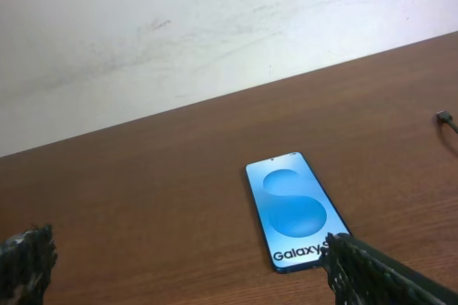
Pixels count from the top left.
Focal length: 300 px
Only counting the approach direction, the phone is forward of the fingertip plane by 16.1 centimetres.
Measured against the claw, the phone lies right.
